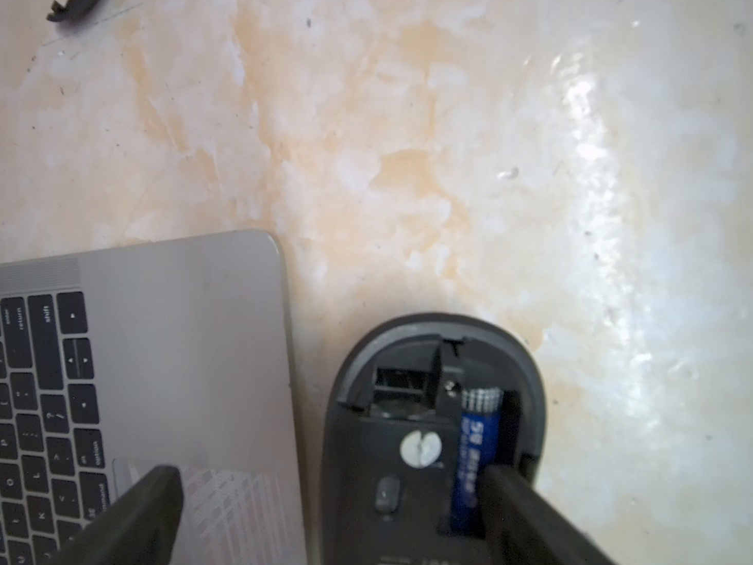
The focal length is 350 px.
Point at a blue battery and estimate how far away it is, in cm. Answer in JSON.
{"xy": [481, 401], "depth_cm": 8.8}
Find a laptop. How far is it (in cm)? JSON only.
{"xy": [20, 381], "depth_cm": 16.3}
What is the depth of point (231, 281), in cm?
12.6
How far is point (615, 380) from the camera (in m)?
0.103
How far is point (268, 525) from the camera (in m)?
0.132
